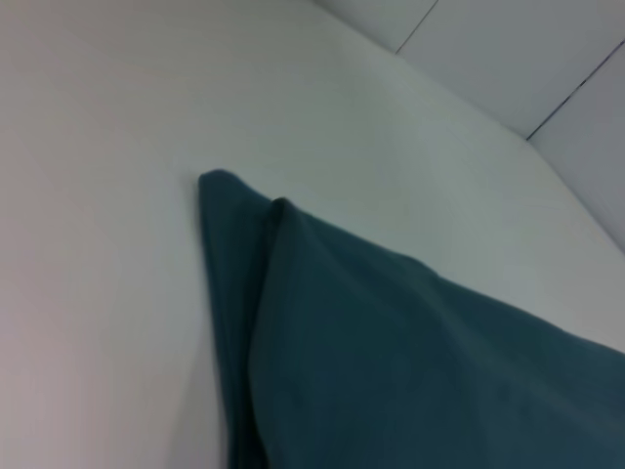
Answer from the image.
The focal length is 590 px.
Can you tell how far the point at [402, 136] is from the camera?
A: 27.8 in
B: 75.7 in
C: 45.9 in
A
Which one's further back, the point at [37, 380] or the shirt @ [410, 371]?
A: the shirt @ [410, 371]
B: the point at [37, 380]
A
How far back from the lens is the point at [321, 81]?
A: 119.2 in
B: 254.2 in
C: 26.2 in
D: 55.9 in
C
